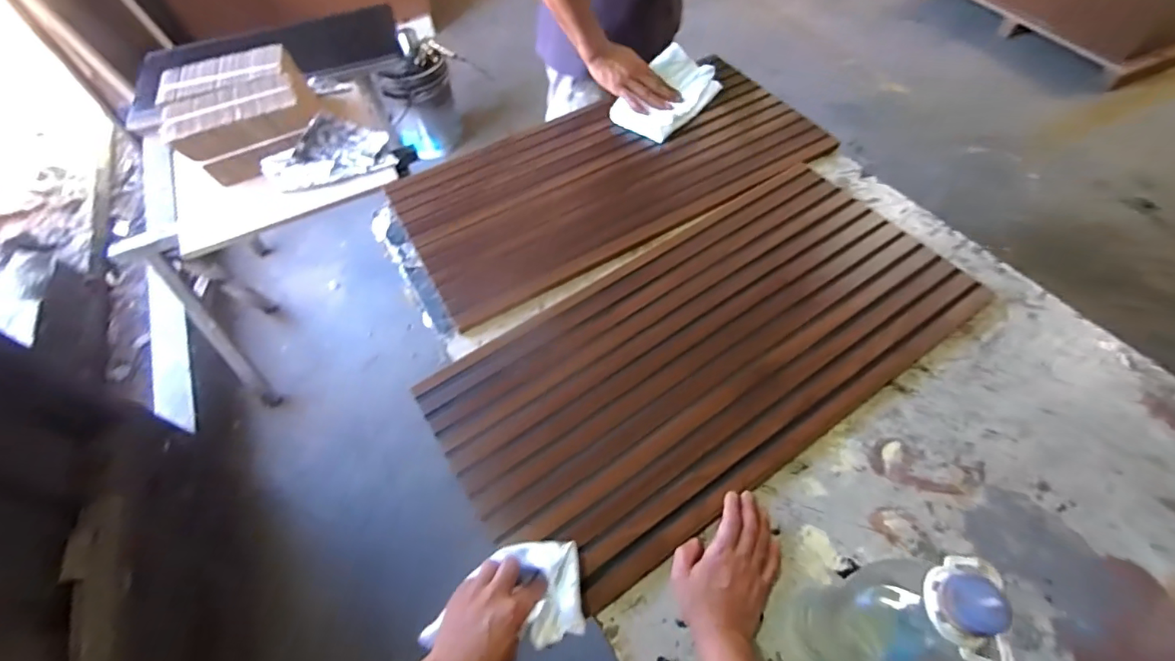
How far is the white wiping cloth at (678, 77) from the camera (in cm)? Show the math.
Edges: (706, 64), (639, 135)
Physical size ≈ 19.2 cm
Apparent size = √((706 − 639)² + (135 − 64)²) = 98 px
Focal length ≈ 500 px
Depth = focal length × physical size ÷ apparent size = 500 × 19.2 ÷ 98 = 98.0 cm
